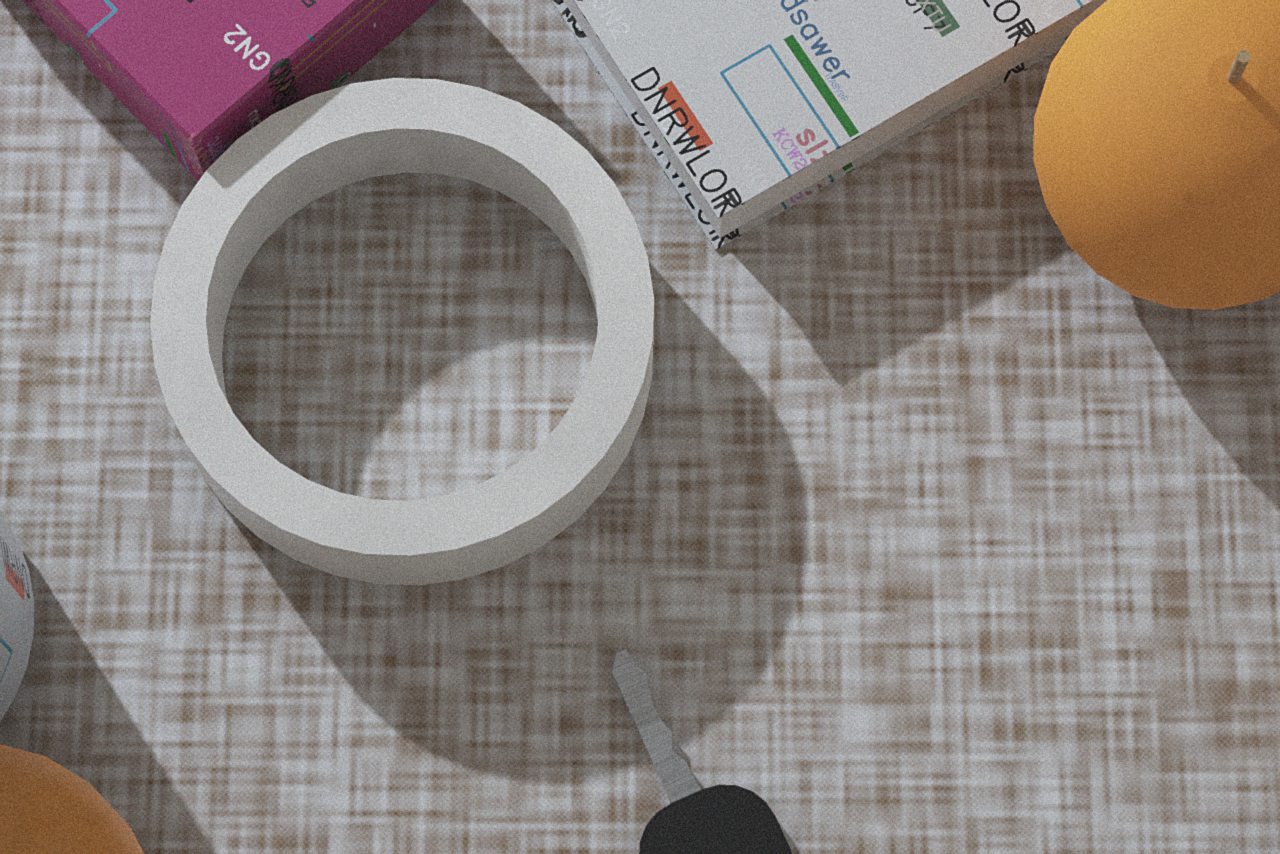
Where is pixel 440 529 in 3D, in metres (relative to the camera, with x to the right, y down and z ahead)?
(-0.038, 0.019, 0.590)

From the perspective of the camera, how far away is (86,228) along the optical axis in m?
0.63

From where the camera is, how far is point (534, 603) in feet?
2.00

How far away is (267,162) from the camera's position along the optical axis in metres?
0.61

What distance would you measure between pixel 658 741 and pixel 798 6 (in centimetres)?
15.0

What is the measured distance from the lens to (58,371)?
624mm

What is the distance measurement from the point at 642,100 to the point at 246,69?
7.8 cm

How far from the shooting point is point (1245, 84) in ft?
1.89

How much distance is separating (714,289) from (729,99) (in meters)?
0.04

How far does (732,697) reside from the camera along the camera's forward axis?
606 mm

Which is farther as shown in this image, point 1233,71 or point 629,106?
point 629,106

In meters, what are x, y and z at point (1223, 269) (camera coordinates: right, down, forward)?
(0.110, -0.030, 0.586)

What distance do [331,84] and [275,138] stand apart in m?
0.03

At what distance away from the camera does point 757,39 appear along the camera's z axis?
62.4 cm

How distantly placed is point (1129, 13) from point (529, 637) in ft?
0.55

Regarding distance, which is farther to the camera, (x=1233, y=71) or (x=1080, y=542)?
(x=1080, y=542)

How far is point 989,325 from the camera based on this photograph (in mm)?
627

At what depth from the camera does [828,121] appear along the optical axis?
0.62 metres

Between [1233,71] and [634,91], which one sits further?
[634,91]

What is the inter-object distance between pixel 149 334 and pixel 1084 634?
7.69 inches

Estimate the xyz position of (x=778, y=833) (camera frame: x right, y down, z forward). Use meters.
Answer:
(0.026, 0.078, 0.595)
